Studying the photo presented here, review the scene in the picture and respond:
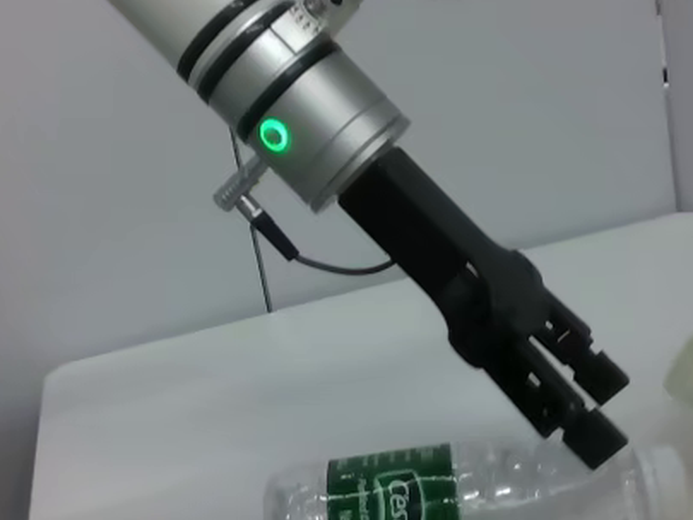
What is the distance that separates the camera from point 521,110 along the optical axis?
923 millimetres

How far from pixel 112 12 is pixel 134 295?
22.8 centimetres

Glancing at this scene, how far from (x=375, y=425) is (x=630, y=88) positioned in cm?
47.8

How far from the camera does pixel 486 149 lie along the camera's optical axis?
0.924 m

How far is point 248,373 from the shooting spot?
0.750m

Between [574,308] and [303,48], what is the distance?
412mm

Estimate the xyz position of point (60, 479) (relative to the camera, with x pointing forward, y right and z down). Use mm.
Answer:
(633, -169, 130)

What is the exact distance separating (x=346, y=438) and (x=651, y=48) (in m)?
0.524

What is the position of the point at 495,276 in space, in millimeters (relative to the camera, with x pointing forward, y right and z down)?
(410, 59, 7)

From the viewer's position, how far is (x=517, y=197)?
0.943 metres

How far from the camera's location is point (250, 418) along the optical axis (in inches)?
26.30

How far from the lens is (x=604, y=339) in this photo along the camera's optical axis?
69.0 cm

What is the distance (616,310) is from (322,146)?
1.303ft

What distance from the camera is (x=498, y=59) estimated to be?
2.973 ft

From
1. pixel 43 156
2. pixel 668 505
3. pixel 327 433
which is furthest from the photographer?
pixel 43 156

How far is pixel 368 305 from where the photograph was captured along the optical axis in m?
0.853

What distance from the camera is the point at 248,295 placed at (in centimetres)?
89.4

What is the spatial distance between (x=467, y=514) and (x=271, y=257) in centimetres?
48.2

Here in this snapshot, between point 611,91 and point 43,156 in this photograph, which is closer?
point 43,156

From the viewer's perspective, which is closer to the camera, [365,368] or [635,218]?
[365,368]

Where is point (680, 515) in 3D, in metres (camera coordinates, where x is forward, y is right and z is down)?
(0.449, 0.145, 0.111)

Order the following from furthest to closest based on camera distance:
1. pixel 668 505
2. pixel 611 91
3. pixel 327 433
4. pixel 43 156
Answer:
pixel 611 91, pixel 43 156, pixel 327 433, pixel 668 505

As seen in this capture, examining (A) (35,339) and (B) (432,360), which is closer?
(B) (432,360)
